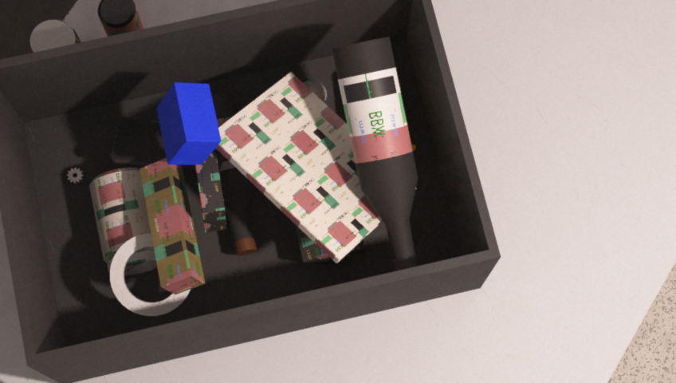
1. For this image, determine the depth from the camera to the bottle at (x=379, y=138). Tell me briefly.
Roughly 1.62 metres.
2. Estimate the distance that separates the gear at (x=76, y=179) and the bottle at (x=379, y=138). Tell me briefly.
0.48 metres or so.
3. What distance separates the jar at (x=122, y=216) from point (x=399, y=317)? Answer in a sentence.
My estimate is 0.41 metres.
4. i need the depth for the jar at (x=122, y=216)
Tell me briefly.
About 1.74 metres from the camera.
